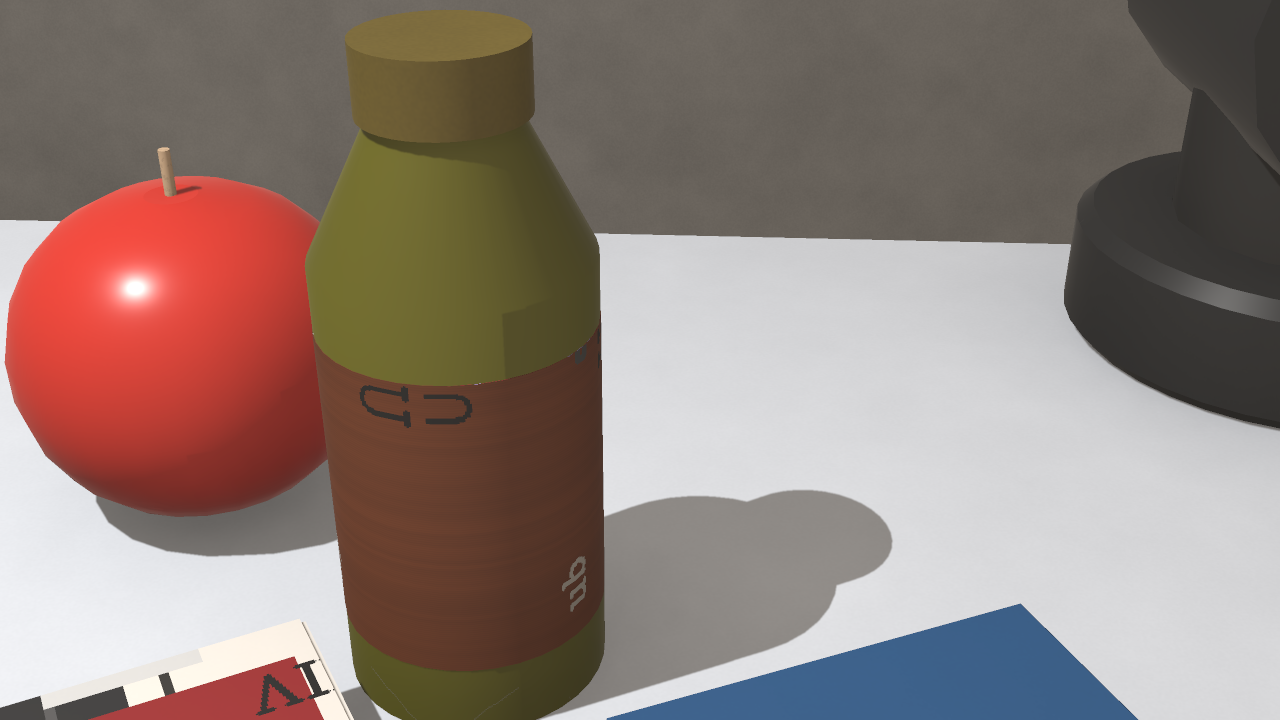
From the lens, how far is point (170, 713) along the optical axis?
24.4 centimetres

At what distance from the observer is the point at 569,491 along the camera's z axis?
0.254 metres

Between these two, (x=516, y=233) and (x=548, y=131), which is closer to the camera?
(x=516, y=233)

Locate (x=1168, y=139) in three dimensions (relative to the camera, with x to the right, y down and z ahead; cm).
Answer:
(21.1, -8.8, 57.2)

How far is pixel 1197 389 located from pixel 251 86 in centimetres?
38.9

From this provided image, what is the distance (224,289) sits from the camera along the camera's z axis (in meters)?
0.292

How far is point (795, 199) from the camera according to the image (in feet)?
1.946

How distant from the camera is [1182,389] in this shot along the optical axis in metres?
0.372

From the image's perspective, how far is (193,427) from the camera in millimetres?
292

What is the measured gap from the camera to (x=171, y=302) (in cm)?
28.8

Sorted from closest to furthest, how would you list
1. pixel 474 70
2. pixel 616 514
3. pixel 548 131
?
pixel 474 70 → pixel 616 514 → pixel 548 131

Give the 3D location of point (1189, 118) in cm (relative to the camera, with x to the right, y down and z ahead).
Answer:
(15.1, -6.6, 39.4)

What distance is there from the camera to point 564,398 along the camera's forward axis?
0.801 feet

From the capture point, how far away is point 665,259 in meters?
0.456

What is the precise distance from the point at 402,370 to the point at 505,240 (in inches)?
1.07

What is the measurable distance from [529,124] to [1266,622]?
185mm

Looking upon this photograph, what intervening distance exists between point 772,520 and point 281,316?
0.390 feet

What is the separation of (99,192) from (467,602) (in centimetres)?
42.3

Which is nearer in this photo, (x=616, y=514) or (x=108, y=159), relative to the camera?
(x=616, y=514)

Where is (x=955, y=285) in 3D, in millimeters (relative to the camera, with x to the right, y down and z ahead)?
(97, -23, 439)

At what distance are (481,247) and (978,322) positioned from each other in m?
0.227

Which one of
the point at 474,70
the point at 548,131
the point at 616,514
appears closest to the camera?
the point at 474,70
